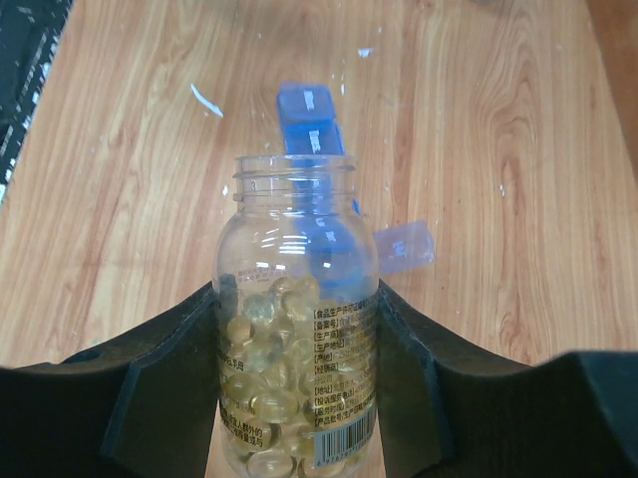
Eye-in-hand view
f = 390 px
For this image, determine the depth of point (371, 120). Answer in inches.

roughly 12.0 inches

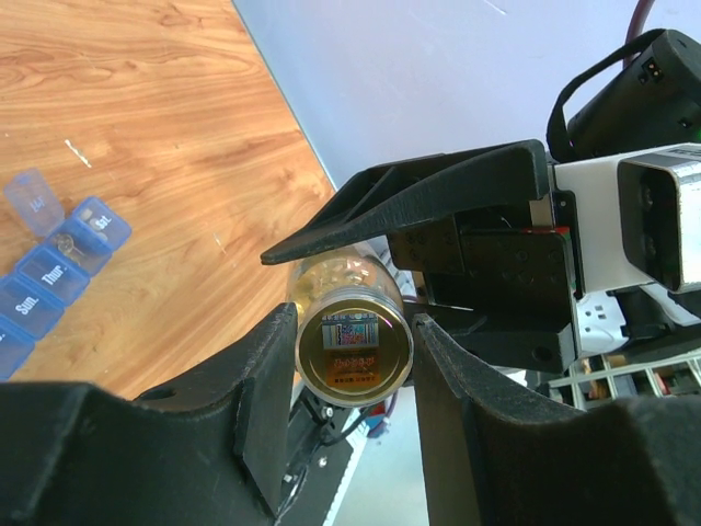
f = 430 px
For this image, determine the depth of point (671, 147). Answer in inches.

roughly 6.1 inches

